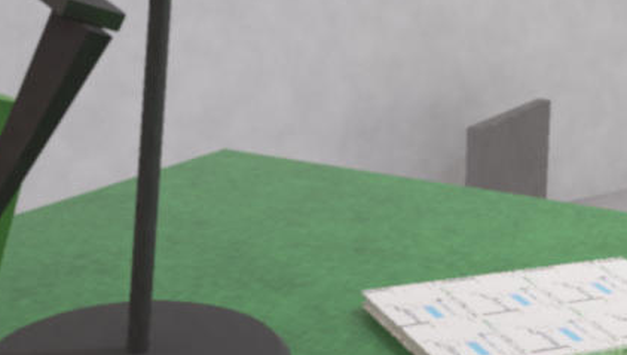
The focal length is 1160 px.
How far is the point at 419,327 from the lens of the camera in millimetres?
668

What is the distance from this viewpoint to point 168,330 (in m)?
0.652

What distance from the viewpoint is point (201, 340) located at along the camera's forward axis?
0.637 meters

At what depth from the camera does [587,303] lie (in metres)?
0.702

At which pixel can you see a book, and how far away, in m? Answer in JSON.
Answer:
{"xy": [546, 321], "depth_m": 0.675}

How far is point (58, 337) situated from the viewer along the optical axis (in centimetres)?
64.3

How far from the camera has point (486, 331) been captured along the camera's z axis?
661mm

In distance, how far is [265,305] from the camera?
0.737m

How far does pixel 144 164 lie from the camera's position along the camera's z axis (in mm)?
614
